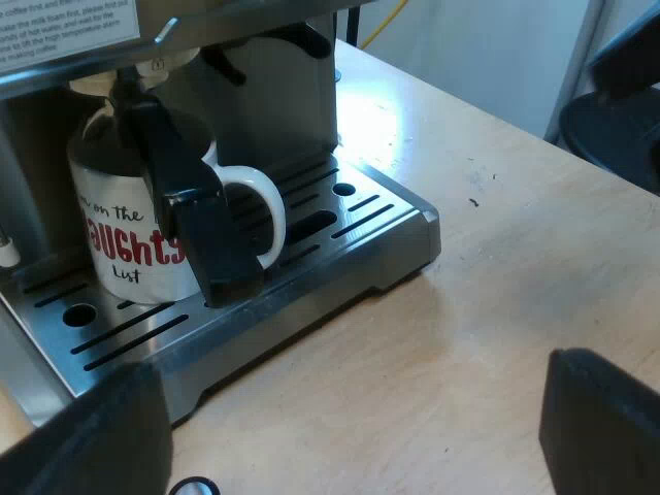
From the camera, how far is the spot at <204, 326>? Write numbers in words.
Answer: fifteen inches
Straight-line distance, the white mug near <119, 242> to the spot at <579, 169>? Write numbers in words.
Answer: nineteen inches
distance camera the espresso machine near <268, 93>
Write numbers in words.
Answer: eighteen inches
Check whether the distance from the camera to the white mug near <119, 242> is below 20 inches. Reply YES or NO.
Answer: YES
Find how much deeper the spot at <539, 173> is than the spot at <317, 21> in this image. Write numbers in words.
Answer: eight inches
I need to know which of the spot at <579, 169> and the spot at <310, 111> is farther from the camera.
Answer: the spot at <579, 169>
